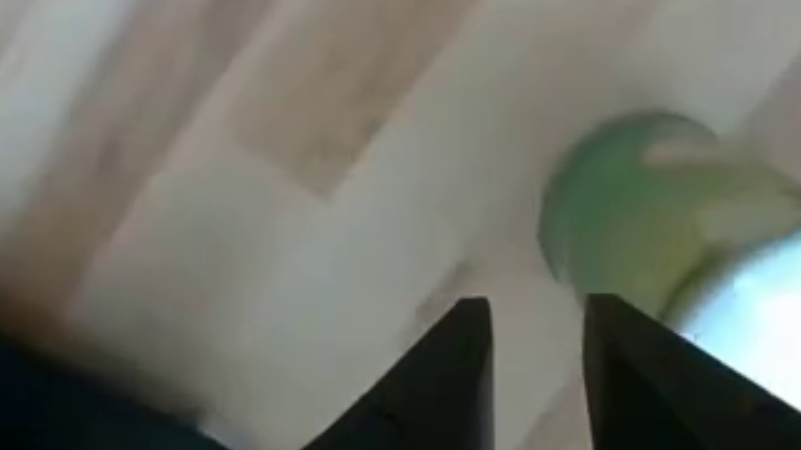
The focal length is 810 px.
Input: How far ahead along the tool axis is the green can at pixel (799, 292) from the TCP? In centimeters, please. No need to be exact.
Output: about 5 centimeters
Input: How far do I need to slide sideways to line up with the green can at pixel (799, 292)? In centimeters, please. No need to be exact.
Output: 6 centimeters to the right
